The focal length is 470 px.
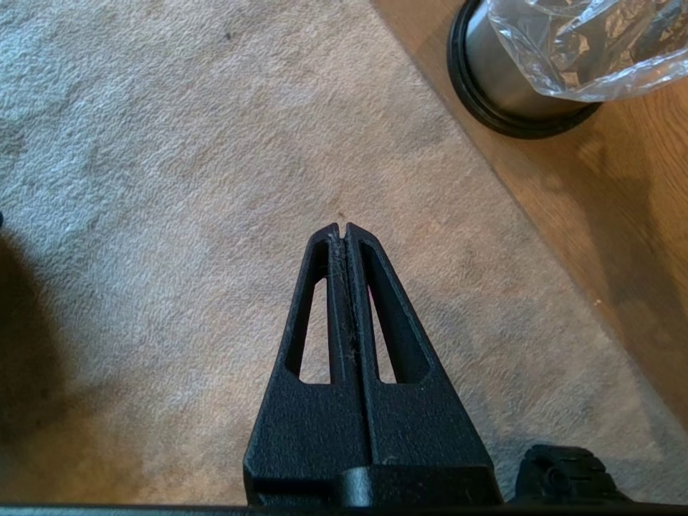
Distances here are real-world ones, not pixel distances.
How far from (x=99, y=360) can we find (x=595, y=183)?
2.379ft

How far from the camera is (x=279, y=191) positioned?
63.3 cm

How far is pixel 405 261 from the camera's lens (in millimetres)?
647

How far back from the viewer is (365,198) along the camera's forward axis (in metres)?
0.645

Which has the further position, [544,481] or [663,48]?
[544,481]

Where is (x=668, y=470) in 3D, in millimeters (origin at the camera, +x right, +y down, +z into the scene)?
(447, 295, 679)

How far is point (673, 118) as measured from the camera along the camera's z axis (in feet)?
2.278

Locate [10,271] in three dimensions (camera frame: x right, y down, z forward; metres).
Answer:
(-0.452, 0.018, 0.591)

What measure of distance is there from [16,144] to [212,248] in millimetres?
304

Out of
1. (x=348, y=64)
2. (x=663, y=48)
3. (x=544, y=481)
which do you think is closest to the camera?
(x=663, y=48)

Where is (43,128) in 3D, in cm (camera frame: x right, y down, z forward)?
(-41.0, -17.7, 60.1)

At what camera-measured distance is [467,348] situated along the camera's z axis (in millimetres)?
654

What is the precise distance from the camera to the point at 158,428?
60.6cm

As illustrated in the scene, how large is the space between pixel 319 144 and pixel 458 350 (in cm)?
34.1

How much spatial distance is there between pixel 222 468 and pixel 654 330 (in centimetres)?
62.7

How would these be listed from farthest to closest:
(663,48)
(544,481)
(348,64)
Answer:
(348,64) → (544,481) → (663,48)

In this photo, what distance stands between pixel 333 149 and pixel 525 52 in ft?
0.956

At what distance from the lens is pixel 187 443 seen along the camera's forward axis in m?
0.609

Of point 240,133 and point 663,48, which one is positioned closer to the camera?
point 663,48

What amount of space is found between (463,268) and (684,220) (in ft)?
1.055

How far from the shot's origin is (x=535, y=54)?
39.7 centimetres

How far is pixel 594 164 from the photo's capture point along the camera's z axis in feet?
2.238
